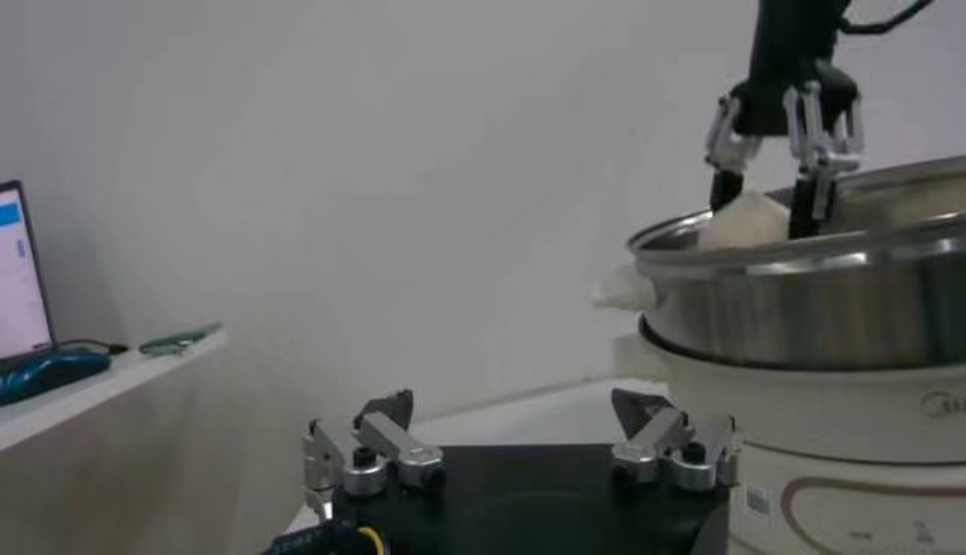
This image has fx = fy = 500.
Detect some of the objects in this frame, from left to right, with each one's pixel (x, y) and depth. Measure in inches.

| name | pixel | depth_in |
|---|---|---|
| laptop | [26, 331] | 26.5 |
| blue computer mouse | [56, 368] | 18.9 |
| stainless steel steamer pot | [882, 285] | 9.6 |

